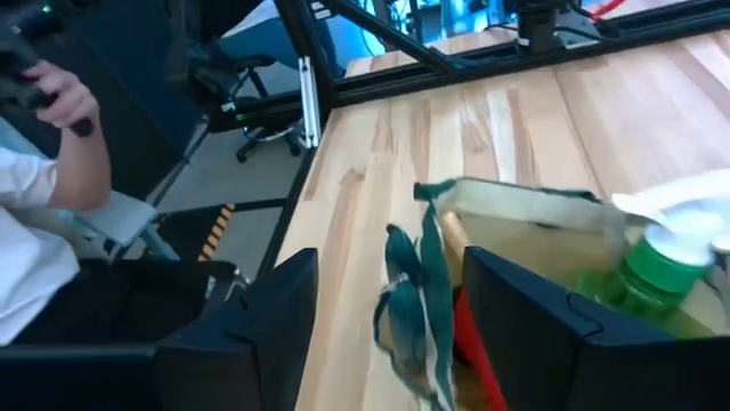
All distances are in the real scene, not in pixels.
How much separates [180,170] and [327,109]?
220.0cm

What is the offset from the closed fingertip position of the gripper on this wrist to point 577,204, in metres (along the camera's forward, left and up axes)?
(0.119, -0.122, 0.018)

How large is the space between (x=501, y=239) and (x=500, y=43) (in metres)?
0.483

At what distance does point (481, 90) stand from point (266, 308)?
1.921 feet

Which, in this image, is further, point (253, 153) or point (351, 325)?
point (253, 153)

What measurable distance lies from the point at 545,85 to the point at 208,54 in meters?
0.587

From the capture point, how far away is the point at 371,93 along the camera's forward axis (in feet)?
2.162

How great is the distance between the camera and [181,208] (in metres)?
2.194

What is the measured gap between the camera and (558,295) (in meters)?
0.076

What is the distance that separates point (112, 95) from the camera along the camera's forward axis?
2.143 m

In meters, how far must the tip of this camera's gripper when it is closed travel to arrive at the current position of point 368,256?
0.318

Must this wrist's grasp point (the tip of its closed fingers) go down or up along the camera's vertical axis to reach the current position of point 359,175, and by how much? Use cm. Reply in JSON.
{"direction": "up", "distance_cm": 5.9}

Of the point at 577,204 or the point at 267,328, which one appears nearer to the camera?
the point at 267,328

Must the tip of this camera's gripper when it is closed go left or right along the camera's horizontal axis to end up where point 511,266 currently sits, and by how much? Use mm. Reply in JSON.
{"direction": "right", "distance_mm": 26}

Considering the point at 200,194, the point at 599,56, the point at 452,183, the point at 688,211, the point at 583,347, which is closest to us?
the point at 583,347

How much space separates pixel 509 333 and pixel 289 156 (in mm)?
2201

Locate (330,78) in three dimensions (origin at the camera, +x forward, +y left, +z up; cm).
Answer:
(65.7, 6.0, 22.2)

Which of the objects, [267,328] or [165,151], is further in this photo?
[165,151]

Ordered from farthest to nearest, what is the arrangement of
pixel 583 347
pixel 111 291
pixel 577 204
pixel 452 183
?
pixel 111 291 > pixel 452 183 > pixel 577 204 > pixel 583 347

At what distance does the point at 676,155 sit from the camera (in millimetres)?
388

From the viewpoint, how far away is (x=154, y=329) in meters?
0.683

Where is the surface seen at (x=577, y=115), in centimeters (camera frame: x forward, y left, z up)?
(47.6, -27.6, 11.3)

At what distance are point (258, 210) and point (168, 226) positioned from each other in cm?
59.3

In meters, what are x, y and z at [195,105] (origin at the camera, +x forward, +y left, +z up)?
(0.739, 0.336, 0.196)

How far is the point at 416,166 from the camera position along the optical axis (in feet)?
1.661

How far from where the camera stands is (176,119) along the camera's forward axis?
8.588 feet

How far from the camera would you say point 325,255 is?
1.463 ft
